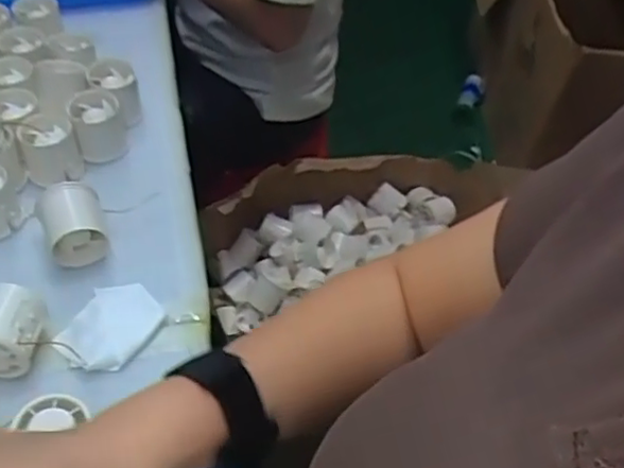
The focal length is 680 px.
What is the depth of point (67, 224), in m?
0.577
